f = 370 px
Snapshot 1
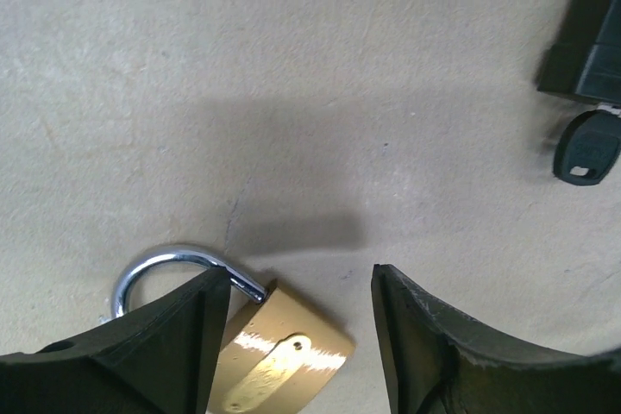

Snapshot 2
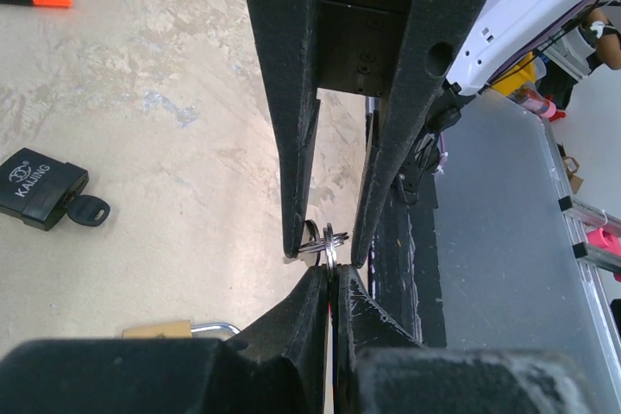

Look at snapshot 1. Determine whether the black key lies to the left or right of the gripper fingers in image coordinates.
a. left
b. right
b.
